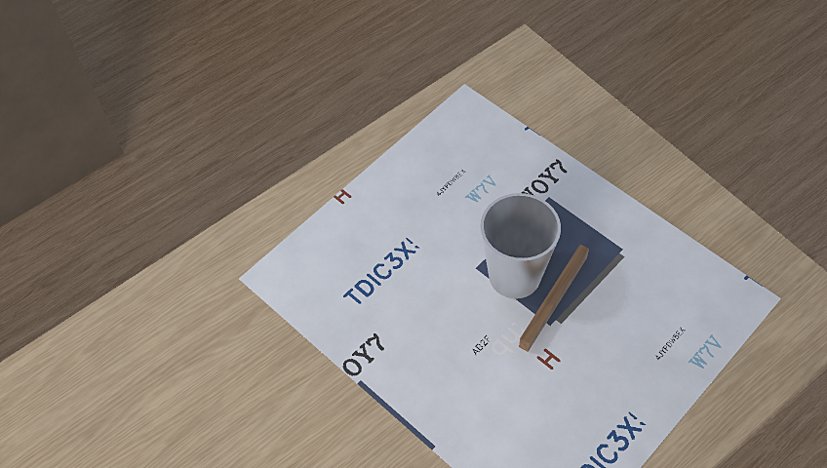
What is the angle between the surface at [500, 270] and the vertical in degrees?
Around 7 degrees
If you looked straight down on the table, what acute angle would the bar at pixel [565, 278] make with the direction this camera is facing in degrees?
Around 35 degrees
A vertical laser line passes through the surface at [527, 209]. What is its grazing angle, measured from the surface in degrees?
Around 7 degrees
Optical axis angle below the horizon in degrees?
Around 58 degrees
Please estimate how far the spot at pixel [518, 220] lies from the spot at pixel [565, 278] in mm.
Around 77 millimeters
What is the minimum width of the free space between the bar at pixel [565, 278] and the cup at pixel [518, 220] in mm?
Around 14 millimeters
